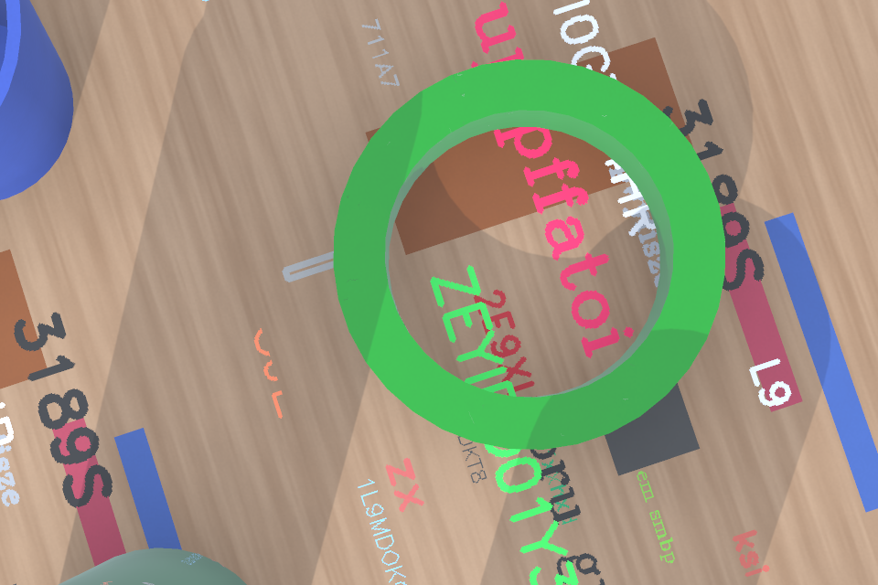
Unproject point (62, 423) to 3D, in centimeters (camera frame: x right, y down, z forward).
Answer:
(-10.5, 3.6, 40.1)

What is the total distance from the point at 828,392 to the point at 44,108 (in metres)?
0.22

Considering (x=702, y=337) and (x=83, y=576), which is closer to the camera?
(x=83, y=576)

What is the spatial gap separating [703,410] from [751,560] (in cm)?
4.3

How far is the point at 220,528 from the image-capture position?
39.9 centimetres

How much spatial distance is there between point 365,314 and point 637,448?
8.6cm

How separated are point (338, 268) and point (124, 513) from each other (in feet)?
0.30

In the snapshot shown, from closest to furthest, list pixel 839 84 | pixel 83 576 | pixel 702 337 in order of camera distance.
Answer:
pixel 83 576 < pixel 702 337 < pixel 839 84

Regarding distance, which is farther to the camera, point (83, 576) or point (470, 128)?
point (470, 128)

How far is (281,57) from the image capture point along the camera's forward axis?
0.41 meters

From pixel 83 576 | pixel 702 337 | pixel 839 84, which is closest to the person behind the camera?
pixel 83 576

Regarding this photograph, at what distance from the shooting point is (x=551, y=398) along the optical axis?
377 millimetres

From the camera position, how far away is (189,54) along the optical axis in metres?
0.41

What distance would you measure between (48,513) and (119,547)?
0.072ft

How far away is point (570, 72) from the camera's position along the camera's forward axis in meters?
0.38

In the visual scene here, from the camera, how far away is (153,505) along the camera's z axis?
0.40 meters

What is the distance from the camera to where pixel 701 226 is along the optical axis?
1.247 ft

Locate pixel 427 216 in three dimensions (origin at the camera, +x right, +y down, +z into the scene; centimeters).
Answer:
(-0.3, -2.1, 40.5)

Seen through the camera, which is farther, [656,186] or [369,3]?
[369,3]

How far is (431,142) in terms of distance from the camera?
1.253 feet

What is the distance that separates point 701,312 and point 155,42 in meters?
0.17

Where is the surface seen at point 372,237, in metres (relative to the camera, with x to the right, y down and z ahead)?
(-0.017, -0.015, 0.380)

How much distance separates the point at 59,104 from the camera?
38.2 centimetres
